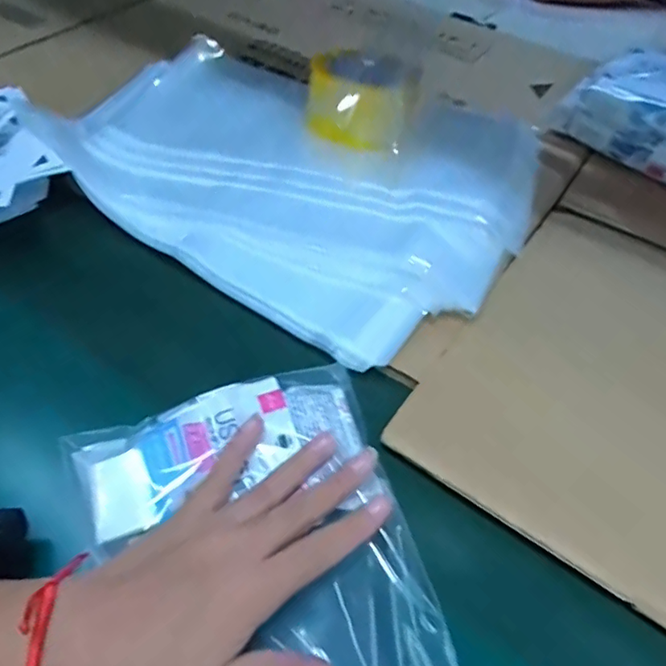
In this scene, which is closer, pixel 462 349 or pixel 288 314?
pixel 288 314

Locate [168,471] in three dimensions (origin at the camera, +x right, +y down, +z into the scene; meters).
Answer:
(-0.093, 0.079, 0.310)

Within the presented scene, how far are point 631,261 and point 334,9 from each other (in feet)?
1.756

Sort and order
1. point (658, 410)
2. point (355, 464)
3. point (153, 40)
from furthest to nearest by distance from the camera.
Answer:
point (153, 40), point (658, 410), point (355, 464)

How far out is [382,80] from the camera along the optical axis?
1.629 ft

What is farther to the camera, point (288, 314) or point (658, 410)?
point (658, 410)

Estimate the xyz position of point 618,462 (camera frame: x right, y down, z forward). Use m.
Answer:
(0.241, 0.109, 0.462)

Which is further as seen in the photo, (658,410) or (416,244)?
(658,410)

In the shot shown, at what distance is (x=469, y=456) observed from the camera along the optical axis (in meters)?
0.473

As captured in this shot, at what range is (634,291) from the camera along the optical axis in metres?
0.466

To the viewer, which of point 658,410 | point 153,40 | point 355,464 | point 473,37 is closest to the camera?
point 355,464

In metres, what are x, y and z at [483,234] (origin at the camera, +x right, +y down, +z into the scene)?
(0.120, -0.078, 0.433)

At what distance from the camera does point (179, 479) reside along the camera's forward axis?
31.0 cm

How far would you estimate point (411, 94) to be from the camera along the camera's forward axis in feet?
1.661

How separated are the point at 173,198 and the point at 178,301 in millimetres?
121

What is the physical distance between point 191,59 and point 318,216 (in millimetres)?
307

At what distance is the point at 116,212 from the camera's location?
47.2cm

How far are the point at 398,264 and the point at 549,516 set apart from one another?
0.829 feet

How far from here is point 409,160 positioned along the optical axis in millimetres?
503

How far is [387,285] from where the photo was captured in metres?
0.410

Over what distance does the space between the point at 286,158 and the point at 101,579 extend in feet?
1.376

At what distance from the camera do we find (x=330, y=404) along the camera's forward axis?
13.51 inches

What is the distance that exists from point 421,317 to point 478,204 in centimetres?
13.4
